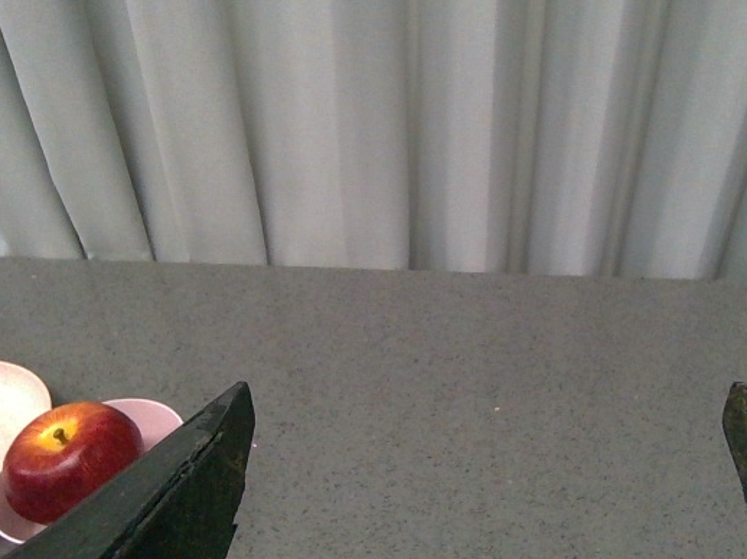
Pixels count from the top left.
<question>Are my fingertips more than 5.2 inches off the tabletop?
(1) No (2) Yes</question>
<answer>(2) Yes</answer>
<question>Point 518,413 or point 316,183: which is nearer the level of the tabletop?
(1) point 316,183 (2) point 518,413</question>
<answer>(2) point 518,413</answer>
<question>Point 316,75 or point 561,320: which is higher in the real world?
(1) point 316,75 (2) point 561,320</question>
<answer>(1) point 316,75</answer>
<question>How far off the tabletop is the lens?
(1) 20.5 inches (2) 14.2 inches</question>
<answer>(2) 14.2 inches</answer>
